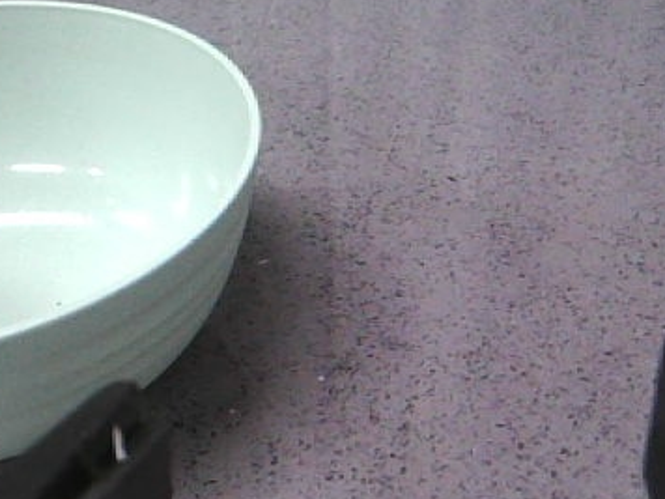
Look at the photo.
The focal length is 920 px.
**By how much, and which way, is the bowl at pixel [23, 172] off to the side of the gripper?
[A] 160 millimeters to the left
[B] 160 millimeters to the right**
[A]

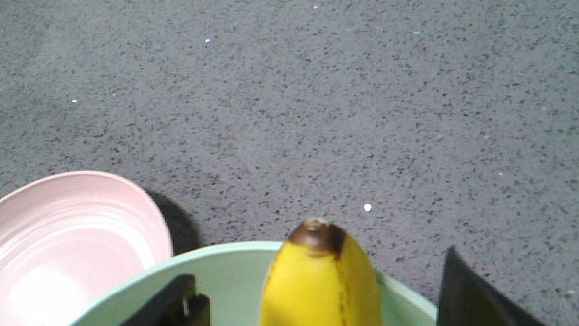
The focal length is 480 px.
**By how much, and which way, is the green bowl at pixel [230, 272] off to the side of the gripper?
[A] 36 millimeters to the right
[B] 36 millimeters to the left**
[B]

